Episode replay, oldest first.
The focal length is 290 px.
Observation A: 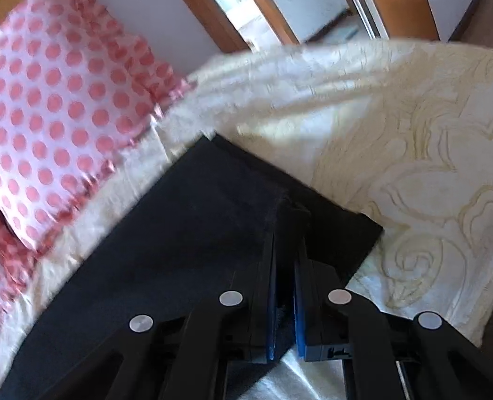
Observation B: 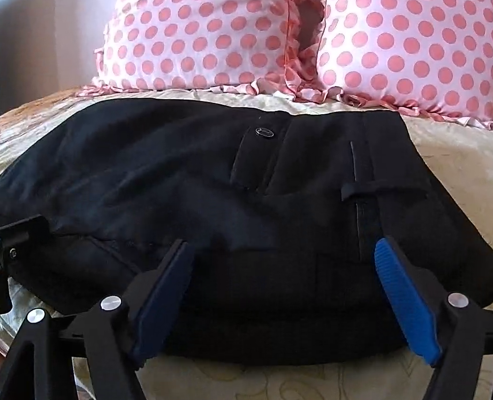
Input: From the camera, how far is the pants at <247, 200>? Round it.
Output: The pants at <247, 200> lies at roughly 6 inches from the camera.
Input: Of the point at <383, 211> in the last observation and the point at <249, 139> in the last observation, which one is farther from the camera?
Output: From the camera's viewpoint, the farther of the point at <249, 139> in the last observation and the point at <383, 211> in the last observation is the point at <249, 139> in the last observation.
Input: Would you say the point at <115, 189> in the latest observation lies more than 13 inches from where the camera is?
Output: no
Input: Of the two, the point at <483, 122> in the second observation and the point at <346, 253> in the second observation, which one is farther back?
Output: Of the point at <483, 122> in the second observation and the point at <346, 253> in the second observation, the camera is farther from the point at <483, 122> in the second observation.
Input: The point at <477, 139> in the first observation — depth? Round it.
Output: The point at <477, 139> in the first observation has a depth from the camera of 4 inches.
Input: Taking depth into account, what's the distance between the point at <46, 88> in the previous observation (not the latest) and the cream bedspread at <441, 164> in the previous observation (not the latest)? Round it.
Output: The vector from the point at <46, 88> in the previous observation (not the latest) to the cream bedspread at <441, 164> in the previous observation (not the latest) has a length of 19 inches.
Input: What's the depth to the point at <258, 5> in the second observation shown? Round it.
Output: Seen from the camera, the point at <258, 5> in the second observation shown lies at a depth of 17 inches.
